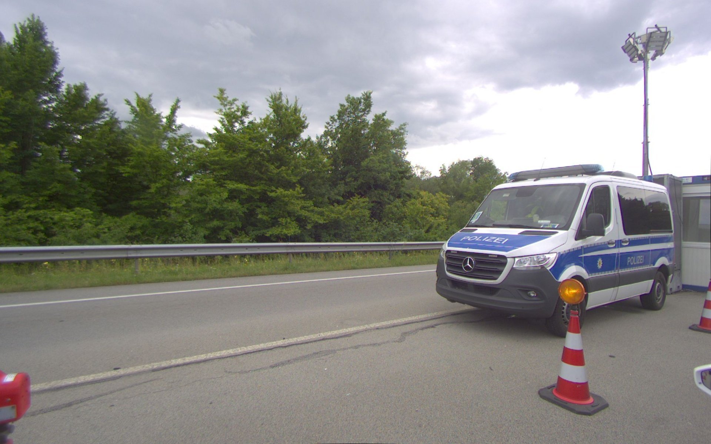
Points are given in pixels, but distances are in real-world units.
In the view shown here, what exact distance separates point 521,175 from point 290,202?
32.8 ft

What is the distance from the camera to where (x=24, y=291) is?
22.3 feet

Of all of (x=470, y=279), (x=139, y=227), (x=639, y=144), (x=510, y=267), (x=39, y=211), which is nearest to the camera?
(x=510, y=267)

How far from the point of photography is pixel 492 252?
494cm

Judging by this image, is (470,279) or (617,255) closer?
(470,279)

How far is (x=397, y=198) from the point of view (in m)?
21.3

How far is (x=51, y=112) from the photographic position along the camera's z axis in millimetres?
15970

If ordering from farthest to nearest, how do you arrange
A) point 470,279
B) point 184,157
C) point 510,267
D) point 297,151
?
point 297,151 > point 184,157 > point 470,279 > point 510,267

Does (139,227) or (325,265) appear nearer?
(325,265)

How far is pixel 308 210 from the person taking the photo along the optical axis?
53.4ft

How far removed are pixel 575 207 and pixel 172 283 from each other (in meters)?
7.74

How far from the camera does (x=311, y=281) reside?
8.80 m

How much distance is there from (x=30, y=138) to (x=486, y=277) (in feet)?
56.6

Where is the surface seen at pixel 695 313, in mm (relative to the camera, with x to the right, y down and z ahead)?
(5183, 1310, 5603)

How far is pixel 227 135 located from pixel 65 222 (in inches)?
270

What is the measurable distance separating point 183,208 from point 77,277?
624 cm

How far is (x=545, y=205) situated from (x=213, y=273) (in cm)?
800

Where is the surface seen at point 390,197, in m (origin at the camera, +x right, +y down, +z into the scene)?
(1.98, -1.58, 22.31)

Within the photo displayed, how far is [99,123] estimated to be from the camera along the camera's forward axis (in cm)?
1434

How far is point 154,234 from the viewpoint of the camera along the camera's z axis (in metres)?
13.3

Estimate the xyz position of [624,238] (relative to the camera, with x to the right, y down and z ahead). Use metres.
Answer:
(4.32, 0.22, 5.92)

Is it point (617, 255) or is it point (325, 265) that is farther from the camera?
point (325, 265)

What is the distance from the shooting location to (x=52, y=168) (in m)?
12.1
